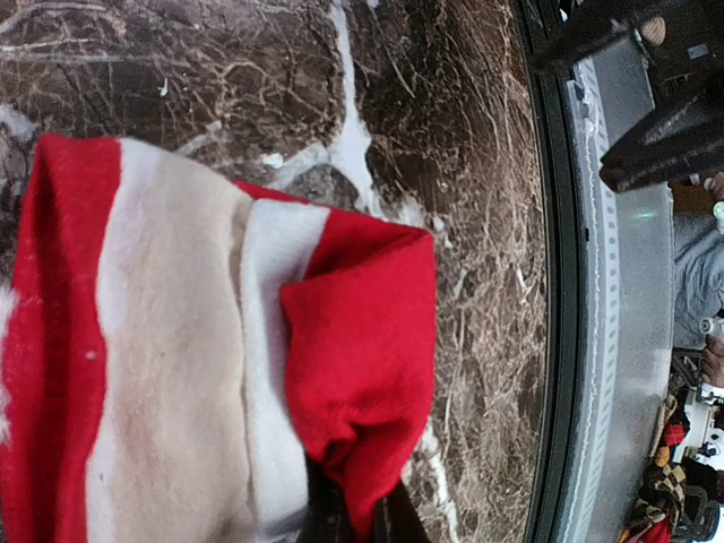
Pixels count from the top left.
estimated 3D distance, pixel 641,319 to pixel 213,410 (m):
0.379
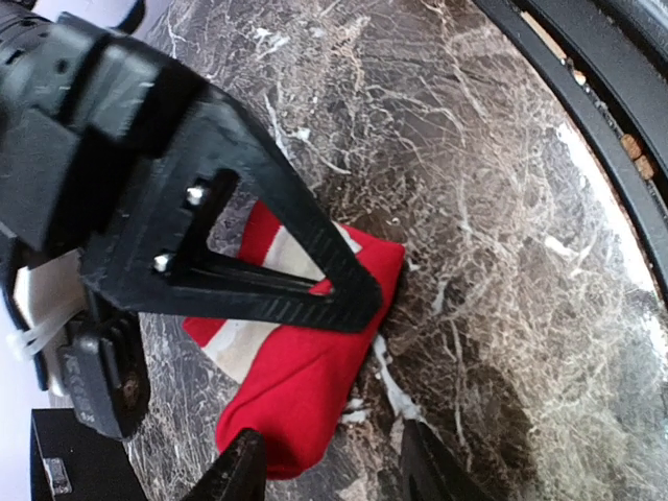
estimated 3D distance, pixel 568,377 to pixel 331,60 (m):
0.172
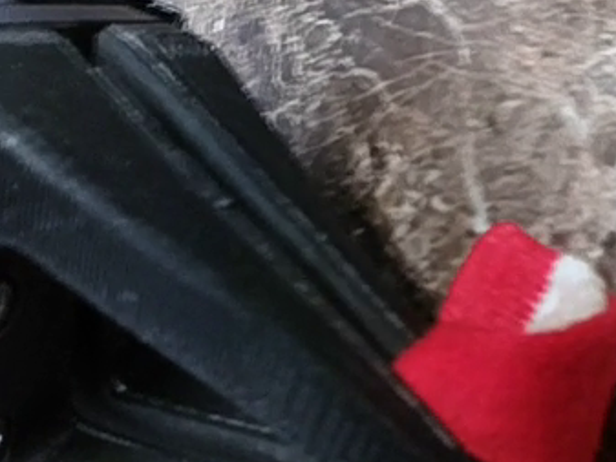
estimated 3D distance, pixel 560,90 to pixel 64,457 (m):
0.090
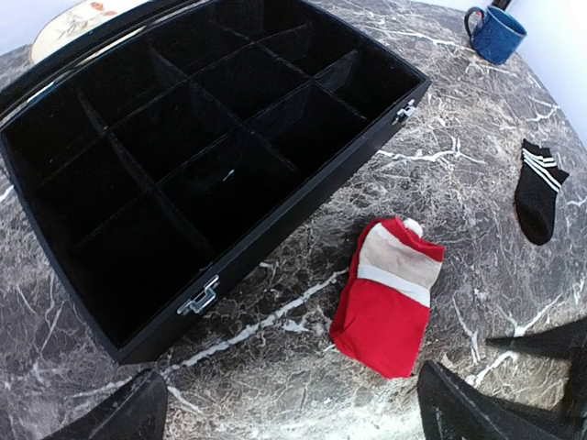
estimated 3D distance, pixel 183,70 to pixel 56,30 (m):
0.278
